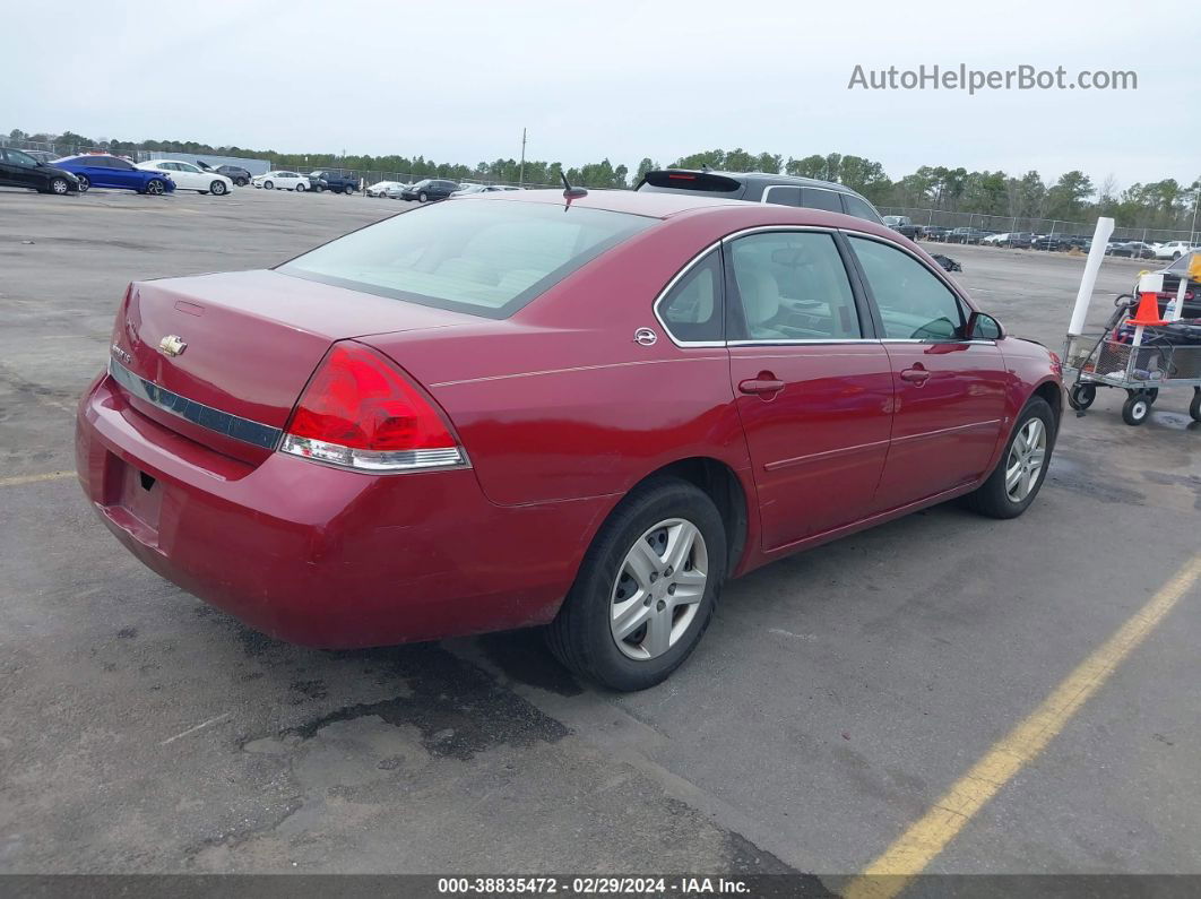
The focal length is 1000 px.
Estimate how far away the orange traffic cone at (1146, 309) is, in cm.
857.8
